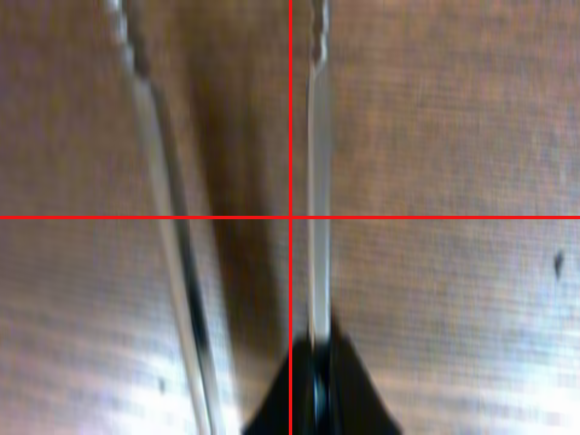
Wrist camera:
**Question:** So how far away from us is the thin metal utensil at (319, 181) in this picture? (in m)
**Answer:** 0.091

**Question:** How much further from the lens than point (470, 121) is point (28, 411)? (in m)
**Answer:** 0.044

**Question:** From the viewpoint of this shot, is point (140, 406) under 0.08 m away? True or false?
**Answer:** False.

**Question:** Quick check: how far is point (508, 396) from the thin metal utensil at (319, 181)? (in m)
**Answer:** 0.072

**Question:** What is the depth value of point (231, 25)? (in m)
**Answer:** 0.089

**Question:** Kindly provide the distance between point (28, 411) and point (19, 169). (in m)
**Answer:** 0.074

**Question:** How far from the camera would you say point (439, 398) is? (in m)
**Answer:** 0.098

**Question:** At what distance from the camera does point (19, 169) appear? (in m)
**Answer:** 0.108

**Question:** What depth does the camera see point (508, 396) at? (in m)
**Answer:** 0.094

